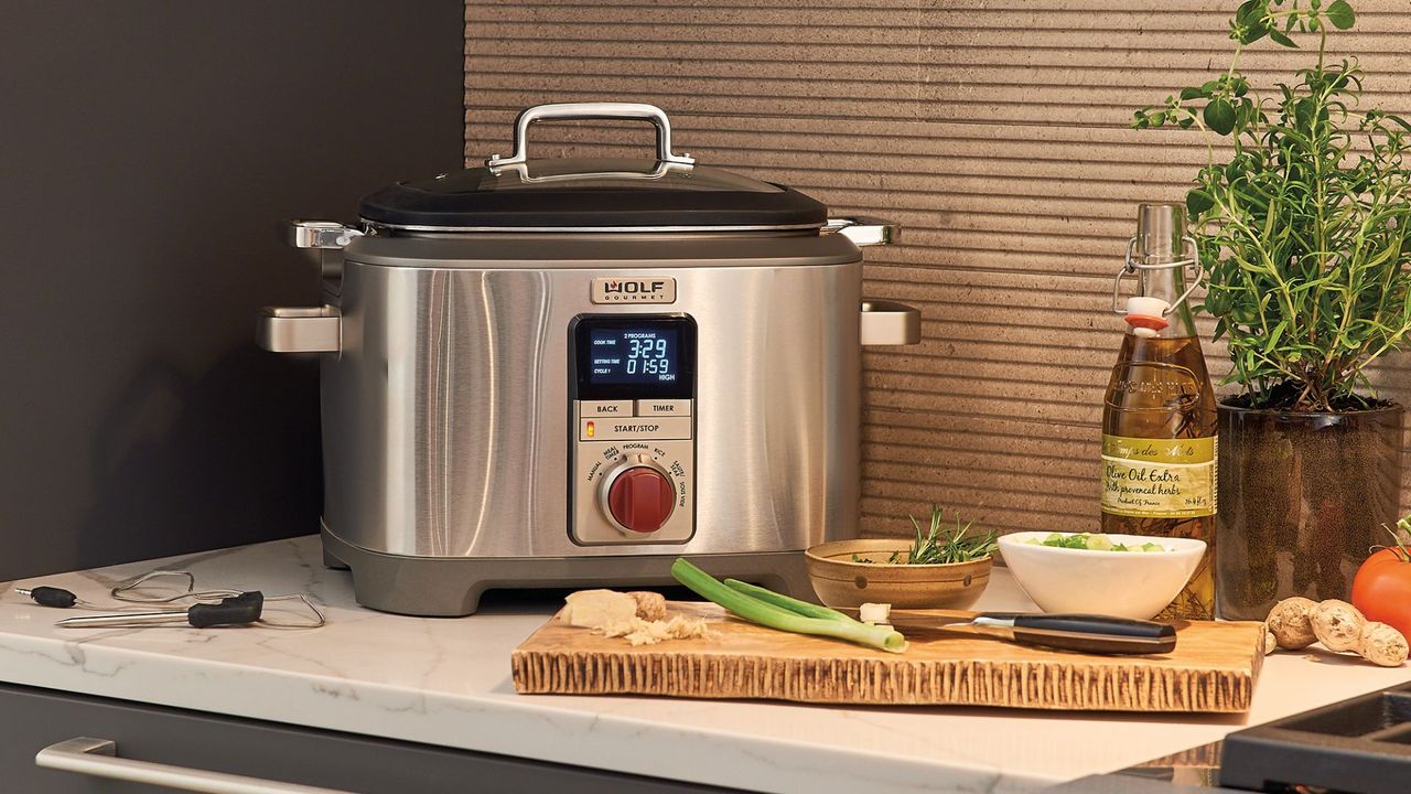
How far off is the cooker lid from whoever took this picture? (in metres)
1.72 meters

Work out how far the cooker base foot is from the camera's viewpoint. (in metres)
1.70 meters

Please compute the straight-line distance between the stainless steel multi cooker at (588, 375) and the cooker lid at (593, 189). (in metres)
0.13 meters

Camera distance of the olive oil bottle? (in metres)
1.68 meters

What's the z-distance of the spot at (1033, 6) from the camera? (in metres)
1.91 meters

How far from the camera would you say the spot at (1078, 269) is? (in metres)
1.91 meters

